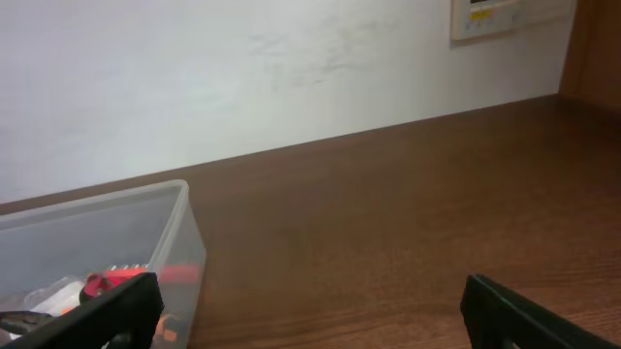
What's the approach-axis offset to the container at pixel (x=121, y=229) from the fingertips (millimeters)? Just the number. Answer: 222
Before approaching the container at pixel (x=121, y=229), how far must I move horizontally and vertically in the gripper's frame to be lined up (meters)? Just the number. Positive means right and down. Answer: (-0.211, 0.133)
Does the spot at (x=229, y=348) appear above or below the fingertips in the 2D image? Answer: below
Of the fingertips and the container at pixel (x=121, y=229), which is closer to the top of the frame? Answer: the container at pixel (x=121, y=229)
